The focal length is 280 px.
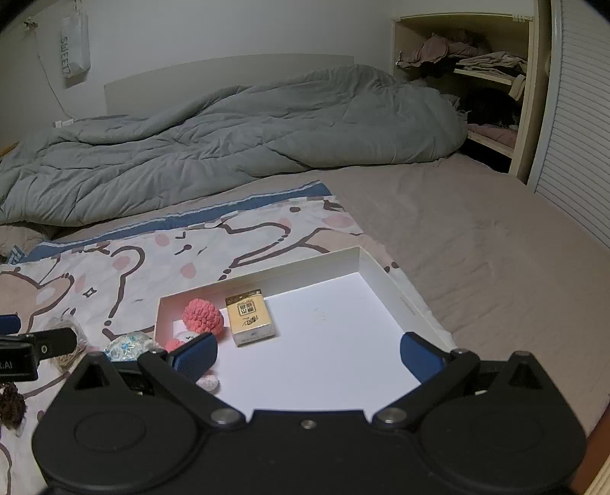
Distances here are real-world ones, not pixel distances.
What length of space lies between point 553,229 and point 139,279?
98.4cm

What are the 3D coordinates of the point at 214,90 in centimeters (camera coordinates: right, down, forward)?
(-39.1, -69.6, 93.2)

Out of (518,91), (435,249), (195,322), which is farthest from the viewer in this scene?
(518,91)

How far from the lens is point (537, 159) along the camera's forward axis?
2.231 ft

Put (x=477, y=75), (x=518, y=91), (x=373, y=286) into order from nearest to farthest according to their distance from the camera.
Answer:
(x=373, y=286) → (x=518, y=91) → (x=477, y=75)

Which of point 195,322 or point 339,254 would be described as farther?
point 339,254

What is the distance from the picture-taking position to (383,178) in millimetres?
784

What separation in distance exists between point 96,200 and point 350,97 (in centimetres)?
97.1

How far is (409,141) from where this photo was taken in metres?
0.862

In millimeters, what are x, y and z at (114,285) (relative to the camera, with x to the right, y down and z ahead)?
(-370, 38, 440)

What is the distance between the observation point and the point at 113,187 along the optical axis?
2.109 feet

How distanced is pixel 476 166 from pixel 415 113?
293mm

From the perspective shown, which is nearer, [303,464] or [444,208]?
[303,464]

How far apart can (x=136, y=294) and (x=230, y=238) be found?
21.4cm

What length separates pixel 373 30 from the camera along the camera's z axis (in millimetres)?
1023

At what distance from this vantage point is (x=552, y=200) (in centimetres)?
67.0

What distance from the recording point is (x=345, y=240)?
0.504 metres

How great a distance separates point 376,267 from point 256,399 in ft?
0.790

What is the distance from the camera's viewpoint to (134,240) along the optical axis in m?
0.535

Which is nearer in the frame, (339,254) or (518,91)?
(339,254)

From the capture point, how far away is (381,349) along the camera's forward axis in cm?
34.0

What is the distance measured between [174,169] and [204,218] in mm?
233

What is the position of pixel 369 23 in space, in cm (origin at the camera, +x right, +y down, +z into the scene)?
(28.1, -118.1, 99.3)
